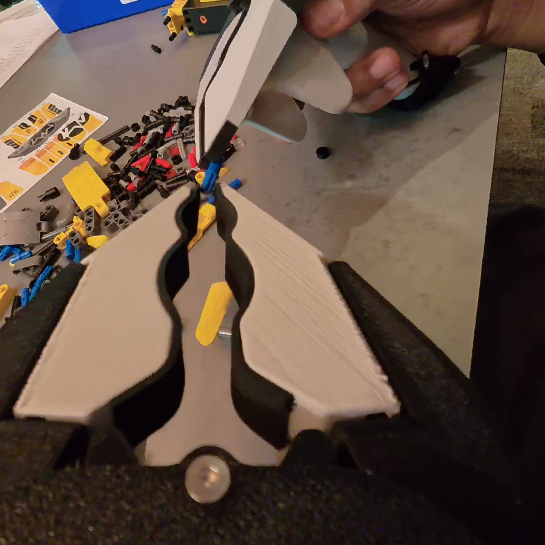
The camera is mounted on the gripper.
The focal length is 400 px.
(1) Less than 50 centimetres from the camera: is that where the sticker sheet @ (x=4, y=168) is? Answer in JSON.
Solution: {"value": true}
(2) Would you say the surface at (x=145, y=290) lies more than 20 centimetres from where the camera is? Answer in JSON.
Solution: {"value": false}
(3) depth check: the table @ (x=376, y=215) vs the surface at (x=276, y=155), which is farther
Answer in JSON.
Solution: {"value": "surface at (x=276, y=155)"}
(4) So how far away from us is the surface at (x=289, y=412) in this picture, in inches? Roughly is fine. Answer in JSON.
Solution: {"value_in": 3}
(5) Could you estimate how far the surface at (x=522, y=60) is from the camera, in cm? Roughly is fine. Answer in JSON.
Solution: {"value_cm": 129}
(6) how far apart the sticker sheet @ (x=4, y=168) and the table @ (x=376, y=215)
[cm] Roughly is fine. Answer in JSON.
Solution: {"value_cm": 34}
